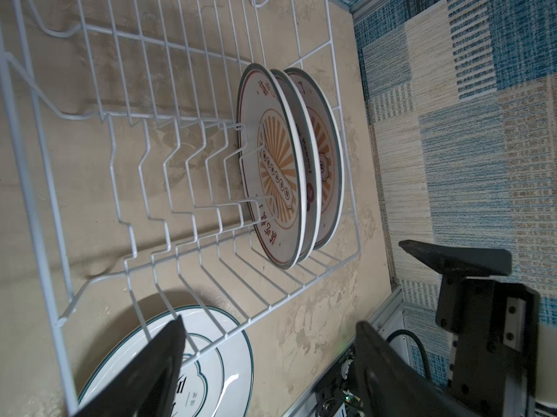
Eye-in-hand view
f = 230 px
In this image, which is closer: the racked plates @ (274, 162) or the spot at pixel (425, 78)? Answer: the racked plates @ (274, 162)
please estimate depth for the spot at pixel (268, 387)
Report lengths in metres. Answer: 0.367 m
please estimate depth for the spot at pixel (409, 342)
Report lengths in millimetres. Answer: 712 mm
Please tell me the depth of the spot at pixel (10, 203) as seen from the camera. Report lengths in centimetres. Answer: 19.0 cm
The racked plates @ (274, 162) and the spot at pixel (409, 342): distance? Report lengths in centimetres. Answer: 72.5 cm
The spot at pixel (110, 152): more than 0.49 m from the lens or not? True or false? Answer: false
